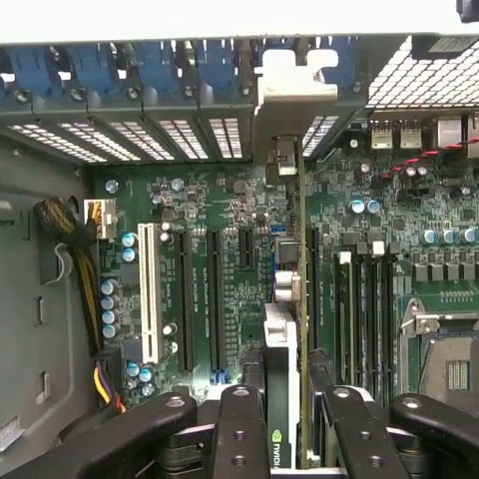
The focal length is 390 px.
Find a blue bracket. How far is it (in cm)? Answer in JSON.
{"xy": [34, 65], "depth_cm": 12.7}
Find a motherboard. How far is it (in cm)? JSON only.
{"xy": [417, 243], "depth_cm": 25.3}
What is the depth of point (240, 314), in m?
0.252
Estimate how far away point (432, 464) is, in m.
0.093
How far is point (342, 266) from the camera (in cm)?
23.7
